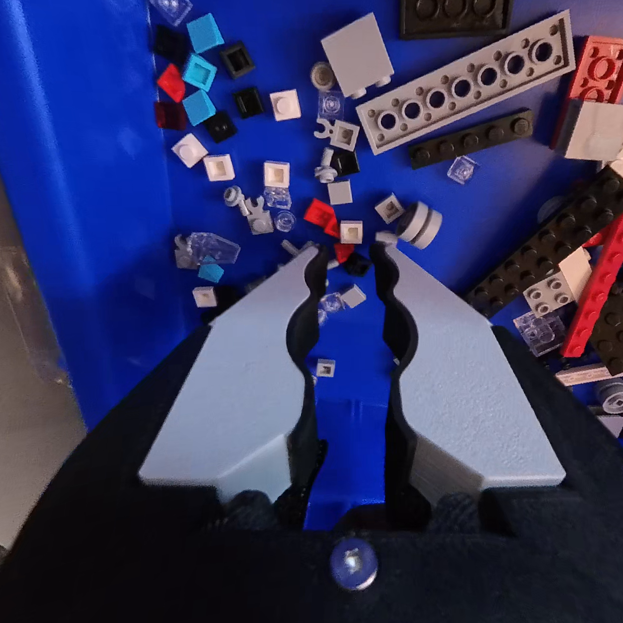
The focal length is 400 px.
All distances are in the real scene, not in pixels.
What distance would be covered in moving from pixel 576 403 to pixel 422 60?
4.15 inches

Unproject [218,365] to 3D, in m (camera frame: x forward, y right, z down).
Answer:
(0.088, -0.019, 0.011)

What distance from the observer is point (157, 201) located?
146 mm

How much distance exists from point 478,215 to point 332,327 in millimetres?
78

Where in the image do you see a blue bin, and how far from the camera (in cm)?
(58,68), 9.4 cm

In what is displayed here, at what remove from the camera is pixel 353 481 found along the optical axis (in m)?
0.177

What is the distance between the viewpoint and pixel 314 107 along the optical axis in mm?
127

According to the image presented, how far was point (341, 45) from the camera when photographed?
4.25 inches

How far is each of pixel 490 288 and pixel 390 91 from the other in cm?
8.1

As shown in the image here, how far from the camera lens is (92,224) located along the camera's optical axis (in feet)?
0.383

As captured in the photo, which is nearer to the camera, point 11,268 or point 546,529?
point 546,529

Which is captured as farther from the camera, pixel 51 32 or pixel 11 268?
pixel 11 268

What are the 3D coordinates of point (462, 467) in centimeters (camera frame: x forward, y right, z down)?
(6.5, 2.5, 2.5)

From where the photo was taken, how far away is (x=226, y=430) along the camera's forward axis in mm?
74

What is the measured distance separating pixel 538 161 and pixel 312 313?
9.7cm

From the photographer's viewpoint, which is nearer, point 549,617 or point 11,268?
point 549,617

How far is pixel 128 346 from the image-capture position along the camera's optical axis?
0.484 ft

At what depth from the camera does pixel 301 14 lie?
0.113 meters
